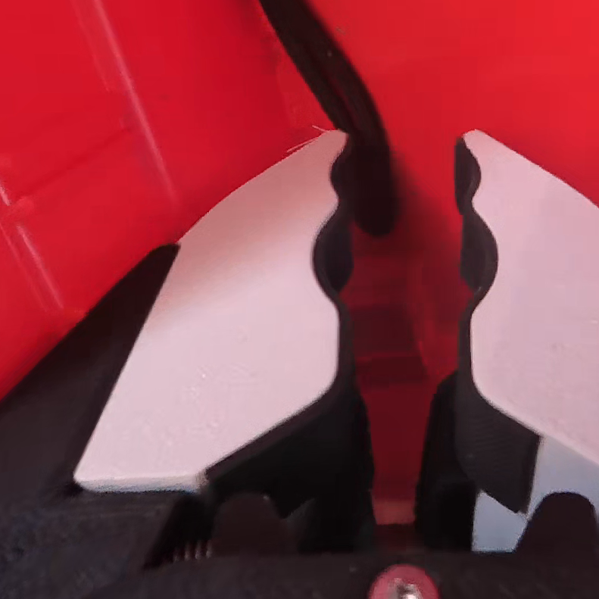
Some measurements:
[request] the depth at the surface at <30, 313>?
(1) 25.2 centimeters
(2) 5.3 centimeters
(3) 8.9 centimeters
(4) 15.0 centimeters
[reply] 3
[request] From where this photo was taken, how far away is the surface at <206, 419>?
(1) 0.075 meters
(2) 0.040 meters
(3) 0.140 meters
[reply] 1
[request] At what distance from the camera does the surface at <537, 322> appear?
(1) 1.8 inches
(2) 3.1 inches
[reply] 2
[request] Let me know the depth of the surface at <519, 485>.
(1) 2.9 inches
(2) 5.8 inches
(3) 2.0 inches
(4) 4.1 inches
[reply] 1
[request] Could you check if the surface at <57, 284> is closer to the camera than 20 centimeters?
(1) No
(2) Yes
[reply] 2
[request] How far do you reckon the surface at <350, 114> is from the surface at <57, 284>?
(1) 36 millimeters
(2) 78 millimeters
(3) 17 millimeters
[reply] 2
